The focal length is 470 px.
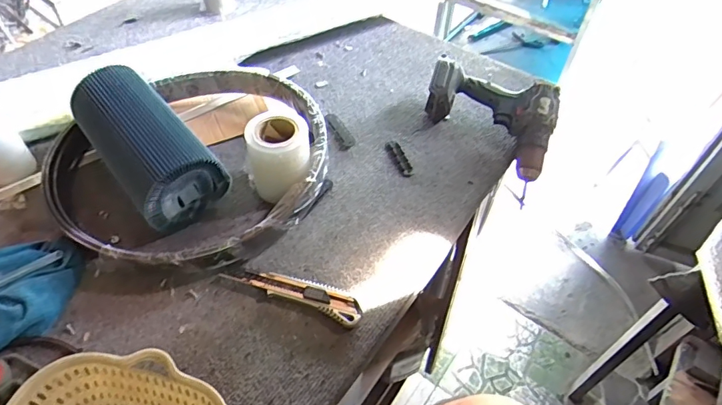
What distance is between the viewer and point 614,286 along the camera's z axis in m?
2.00

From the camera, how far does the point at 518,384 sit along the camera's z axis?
162.4 centimetres

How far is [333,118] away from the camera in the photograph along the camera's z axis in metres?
0.79

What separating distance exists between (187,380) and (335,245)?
256 mm

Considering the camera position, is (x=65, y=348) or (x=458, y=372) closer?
(x=65, y=348)

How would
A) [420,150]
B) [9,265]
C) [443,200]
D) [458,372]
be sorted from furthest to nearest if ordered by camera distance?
[458,372] → [420,150] → [443,200] → [9,265]

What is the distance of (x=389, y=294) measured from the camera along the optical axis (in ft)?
1.92

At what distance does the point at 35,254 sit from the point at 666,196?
2270 mm

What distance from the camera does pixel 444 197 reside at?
689 millimetres

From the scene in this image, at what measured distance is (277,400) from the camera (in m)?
0.49

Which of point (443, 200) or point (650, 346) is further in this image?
point (650, 346)

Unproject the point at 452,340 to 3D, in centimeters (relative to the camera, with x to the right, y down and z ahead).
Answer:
(33.2, 50.3, 172.7)

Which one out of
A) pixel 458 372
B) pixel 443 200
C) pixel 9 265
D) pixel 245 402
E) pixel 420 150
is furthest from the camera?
pixel 458 372

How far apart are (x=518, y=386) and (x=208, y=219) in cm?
136.7

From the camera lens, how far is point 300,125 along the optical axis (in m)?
0.62

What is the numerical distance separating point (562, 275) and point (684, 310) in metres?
0.98

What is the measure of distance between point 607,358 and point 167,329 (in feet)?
4.02

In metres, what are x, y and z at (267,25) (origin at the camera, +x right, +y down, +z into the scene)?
(-0.187, -0.353, 0.943)

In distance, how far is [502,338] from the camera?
178.4cm

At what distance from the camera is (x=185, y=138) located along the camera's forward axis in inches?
23.81

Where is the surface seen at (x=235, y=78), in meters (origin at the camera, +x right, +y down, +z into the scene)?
(-0.203, -0.202, 0.767)

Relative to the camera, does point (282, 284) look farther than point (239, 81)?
No

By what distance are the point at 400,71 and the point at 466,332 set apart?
1163 millimetres
